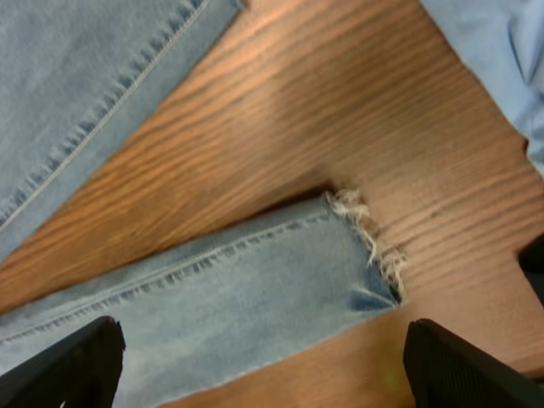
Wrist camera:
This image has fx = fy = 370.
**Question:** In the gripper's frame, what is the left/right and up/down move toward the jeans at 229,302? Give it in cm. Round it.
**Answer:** 3 cm to the left, 14 cm down

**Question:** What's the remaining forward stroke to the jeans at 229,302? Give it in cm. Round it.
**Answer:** 19 cm

